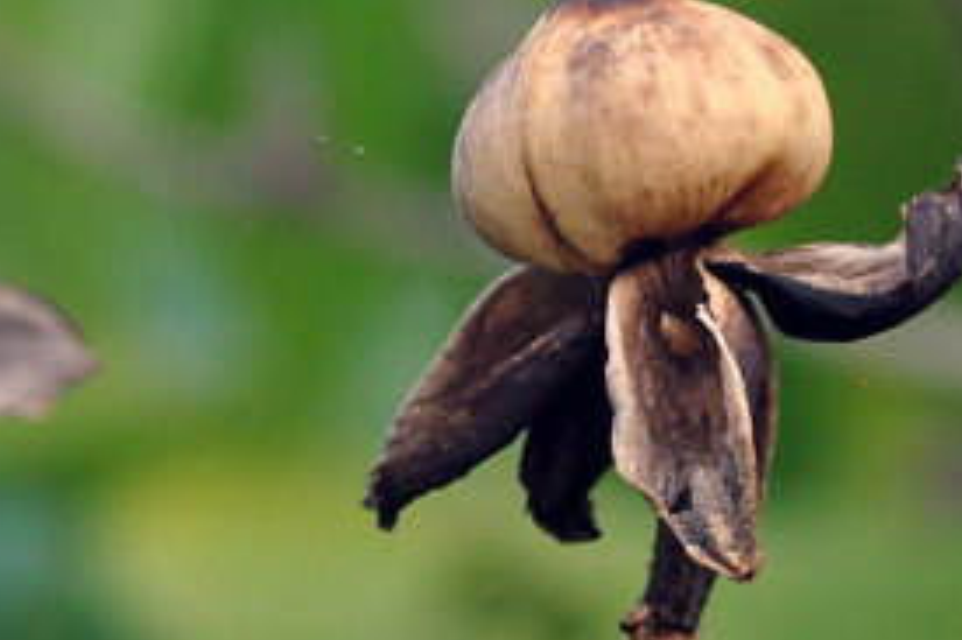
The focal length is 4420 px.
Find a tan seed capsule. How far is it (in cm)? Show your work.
Position in the image: (638, 131)
Edges: (453, 169), (823, 89)
Apparent span = sqrt((823 - 453)**2 + (169 - 89)**2) = 379 px
Real span ~ 1.8 cm
Depth = focal length * real span / apparent span = 4420 * 1.8 / 379 = 21.0 cm
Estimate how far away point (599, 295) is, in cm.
21.6
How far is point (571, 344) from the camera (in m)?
0.22
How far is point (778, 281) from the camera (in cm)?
21.5
